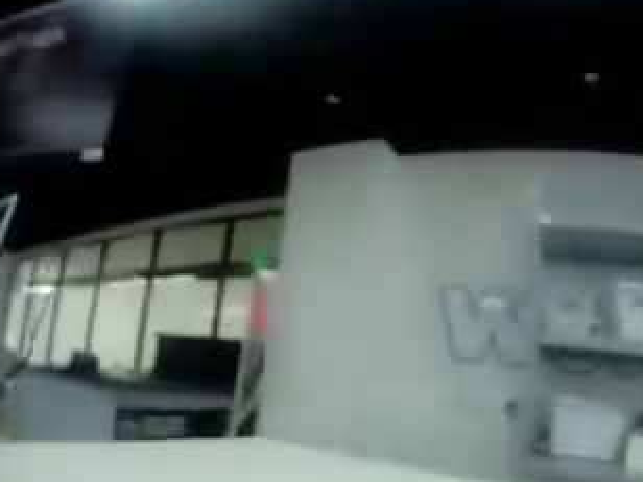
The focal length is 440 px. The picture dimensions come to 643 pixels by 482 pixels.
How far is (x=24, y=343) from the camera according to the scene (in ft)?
14.879

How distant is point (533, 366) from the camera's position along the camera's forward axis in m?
2.076

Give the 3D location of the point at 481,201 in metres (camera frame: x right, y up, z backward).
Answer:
(0.962, 0.277, -2.556)

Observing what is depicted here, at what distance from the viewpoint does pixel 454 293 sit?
2429 mm

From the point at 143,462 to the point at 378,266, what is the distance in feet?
7.104

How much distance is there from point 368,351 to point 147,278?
2.781 m

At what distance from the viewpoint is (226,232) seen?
4.096 metres

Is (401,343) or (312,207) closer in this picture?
(401,343)

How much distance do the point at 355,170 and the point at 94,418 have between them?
2.220 meters

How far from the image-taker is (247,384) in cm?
274.2

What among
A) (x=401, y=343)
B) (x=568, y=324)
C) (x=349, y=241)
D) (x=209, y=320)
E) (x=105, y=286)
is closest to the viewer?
(x=568, y=324)

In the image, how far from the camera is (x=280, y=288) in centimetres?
288.6

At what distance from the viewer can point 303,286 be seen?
282.1 cm

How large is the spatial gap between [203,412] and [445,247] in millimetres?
1759

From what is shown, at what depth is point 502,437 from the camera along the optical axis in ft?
6.628

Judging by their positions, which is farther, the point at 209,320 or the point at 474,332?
the point at 209,320

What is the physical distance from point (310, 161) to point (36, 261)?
4.085 meters

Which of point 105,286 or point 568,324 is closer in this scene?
point 568,324

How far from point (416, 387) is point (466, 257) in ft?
2.578

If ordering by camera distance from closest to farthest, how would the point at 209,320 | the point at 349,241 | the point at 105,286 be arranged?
the point at 349,241
the point at 209,320
the point at 105,286

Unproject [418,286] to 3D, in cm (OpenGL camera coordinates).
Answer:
(56.4, -24.4, -252.6)

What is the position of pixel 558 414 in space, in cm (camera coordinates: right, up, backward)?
(123.3, -75.3, -187.9)

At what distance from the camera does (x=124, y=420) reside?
1.951 metres
